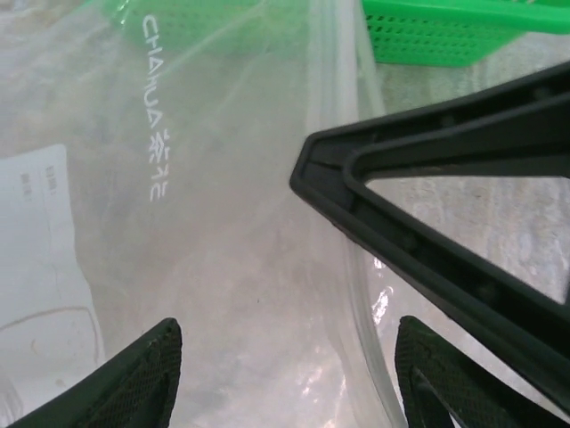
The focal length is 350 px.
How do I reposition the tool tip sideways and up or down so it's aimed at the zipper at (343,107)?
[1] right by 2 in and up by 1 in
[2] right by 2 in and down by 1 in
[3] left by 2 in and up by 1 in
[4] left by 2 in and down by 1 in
1
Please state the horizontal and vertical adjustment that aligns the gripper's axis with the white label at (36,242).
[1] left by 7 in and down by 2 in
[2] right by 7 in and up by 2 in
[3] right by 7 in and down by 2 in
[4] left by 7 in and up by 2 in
1
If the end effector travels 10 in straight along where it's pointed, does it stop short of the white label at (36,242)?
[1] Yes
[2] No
2
